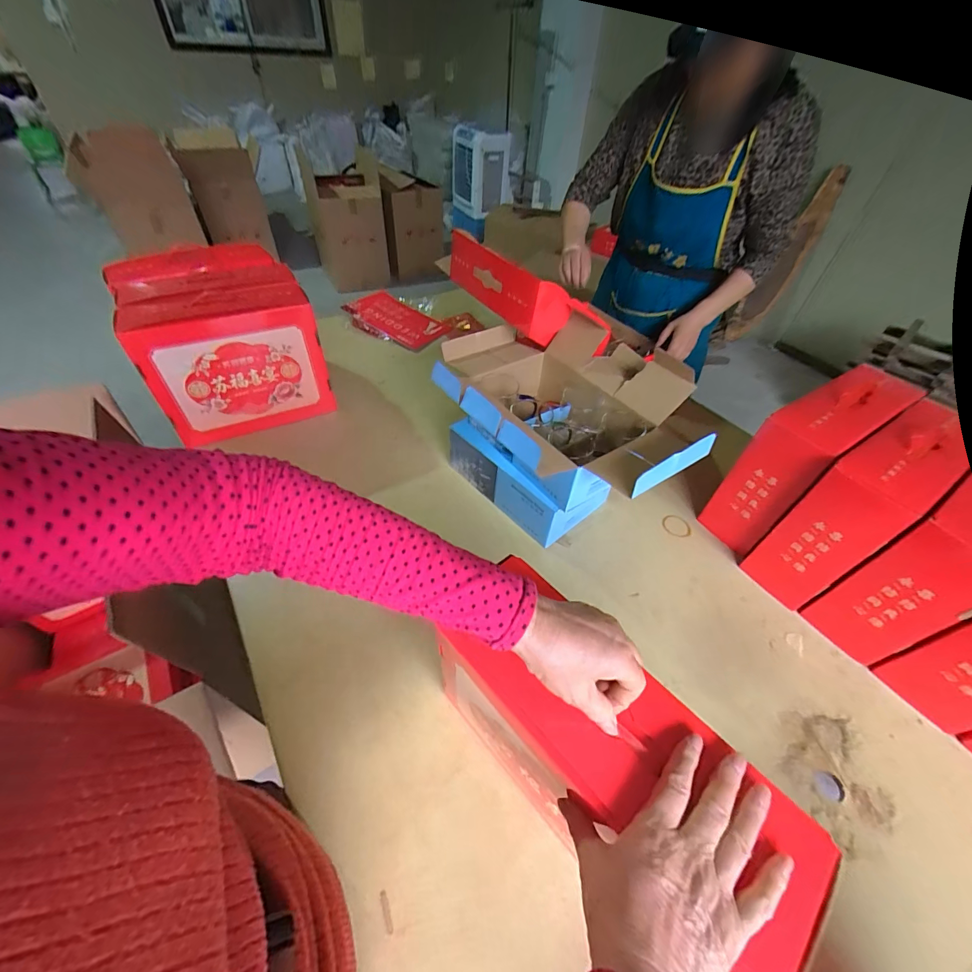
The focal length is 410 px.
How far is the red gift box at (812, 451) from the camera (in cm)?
78.0
